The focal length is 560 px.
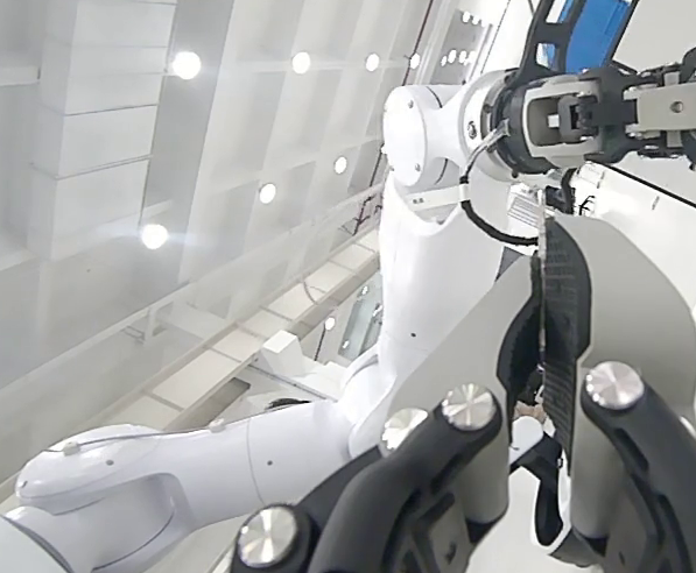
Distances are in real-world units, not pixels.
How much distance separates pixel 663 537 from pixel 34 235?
171.02 inches

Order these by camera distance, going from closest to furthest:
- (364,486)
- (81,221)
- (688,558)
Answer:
(688,558)
(364,486)
(81,221)

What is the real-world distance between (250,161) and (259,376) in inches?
77.92

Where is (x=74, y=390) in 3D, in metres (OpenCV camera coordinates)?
(-1.940, 0.738, 4.718)

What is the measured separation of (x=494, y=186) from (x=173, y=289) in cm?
493.9

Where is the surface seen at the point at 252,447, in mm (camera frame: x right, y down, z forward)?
(-85, 150, 579)

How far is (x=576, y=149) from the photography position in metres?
0.271

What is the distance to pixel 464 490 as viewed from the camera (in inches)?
3.31

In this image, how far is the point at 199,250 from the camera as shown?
5.106 metres

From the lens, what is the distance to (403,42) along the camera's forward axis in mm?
5999

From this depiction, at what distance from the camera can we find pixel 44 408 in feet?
15.005

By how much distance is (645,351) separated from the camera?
8.6 centimetres

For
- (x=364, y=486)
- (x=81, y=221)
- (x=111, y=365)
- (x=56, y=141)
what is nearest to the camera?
(x=364, y=486)

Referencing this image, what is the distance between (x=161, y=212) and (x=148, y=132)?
701mm

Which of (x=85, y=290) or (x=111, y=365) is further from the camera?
(x=111, y=365)

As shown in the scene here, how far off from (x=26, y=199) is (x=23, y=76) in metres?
0.748

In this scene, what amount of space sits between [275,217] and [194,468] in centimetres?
527.9

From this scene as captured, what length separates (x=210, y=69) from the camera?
4.236 meters

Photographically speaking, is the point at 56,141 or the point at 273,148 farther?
the point at 273,148

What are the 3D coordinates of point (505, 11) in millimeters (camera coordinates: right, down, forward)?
(1626, -2954, 5529)

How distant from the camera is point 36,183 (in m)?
3.836

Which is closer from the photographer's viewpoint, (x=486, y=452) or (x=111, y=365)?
(x=486, y=452)

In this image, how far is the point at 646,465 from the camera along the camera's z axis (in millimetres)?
71
